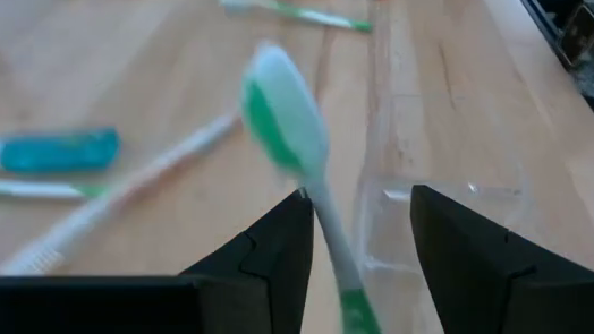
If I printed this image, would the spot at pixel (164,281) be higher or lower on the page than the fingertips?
Lower.
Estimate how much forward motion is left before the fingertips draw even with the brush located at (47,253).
8 cm.
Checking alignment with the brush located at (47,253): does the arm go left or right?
Left.
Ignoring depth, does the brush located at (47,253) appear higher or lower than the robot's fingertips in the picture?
Lower.
